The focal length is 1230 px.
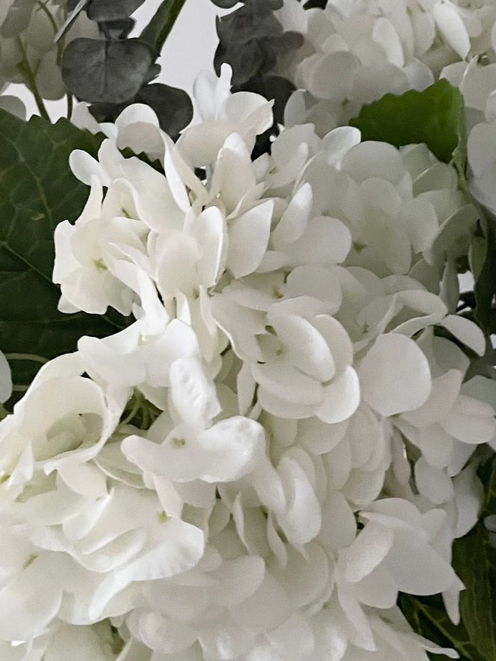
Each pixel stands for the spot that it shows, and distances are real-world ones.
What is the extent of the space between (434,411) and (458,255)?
0.29ft

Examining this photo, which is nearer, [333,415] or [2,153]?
[333,415]

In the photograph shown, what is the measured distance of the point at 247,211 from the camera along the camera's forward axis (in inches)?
13.3

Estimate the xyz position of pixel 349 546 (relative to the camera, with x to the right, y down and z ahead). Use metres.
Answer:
(0.03, 0.06, 0.33)

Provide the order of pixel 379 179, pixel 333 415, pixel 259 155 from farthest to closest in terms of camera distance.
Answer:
pixel 259 155 → pixel 379 179 → pixel 333 415

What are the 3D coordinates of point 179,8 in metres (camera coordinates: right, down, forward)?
(-0.03, -0.13, 0.50)

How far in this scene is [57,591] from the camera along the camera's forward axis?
0.33 meters

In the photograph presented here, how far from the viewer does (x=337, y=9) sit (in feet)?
1.60

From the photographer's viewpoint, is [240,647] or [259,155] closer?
[240,647]

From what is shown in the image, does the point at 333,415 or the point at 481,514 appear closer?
the point at 333,415

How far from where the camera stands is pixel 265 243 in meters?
0.33

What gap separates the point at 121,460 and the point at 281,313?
58mm

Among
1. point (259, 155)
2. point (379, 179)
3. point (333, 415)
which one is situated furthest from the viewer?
point (259, 155)

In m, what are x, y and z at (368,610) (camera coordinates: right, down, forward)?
(0.04, 0.08, 0.36)

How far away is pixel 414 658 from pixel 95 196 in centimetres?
16

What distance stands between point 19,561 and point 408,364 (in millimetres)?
116

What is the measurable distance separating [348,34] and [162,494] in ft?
0.73

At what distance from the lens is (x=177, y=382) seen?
324mm

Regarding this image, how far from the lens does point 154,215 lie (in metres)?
0.34

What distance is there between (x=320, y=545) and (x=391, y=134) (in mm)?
147

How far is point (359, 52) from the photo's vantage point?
0.46 metres

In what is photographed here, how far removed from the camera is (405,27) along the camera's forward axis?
45 centimetres

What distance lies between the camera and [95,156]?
432 millimetres
